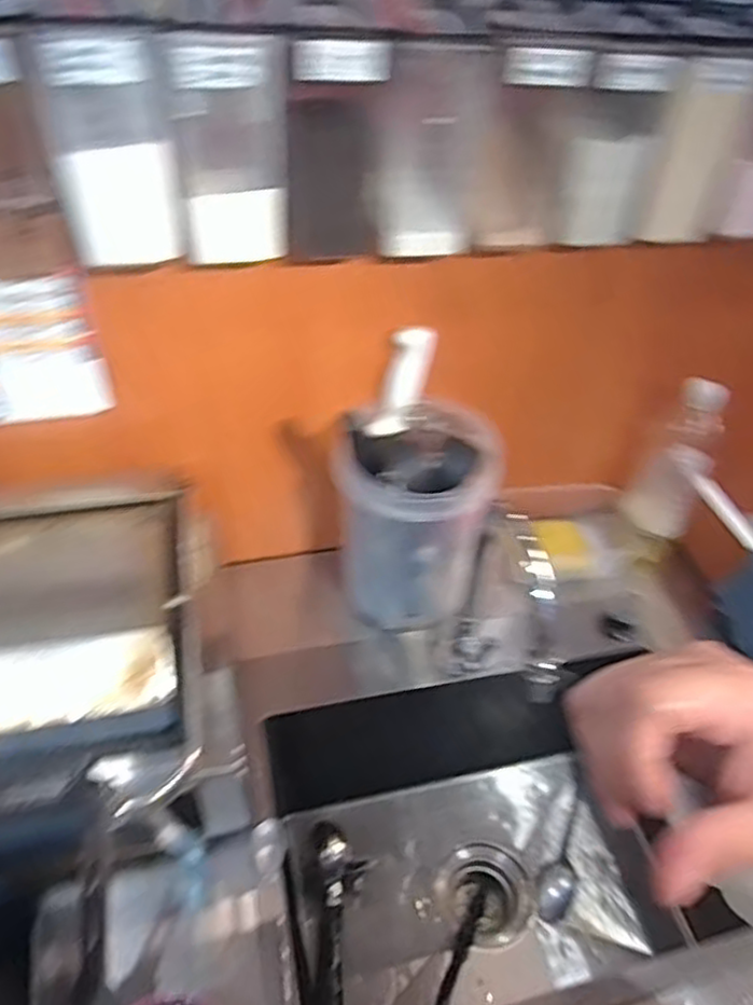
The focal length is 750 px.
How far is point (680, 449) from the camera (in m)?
0.90
